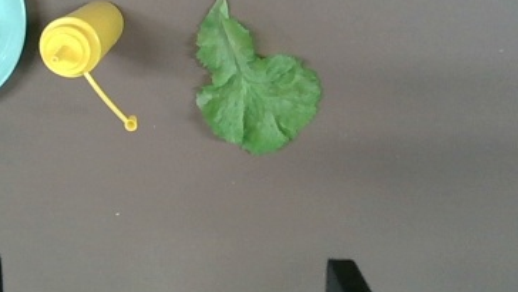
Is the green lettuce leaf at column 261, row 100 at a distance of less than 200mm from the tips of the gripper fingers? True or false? false
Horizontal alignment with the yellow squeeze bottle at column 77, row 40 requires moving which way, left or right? left
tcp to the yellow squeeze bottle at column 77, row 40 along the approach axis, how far roughly 256mm
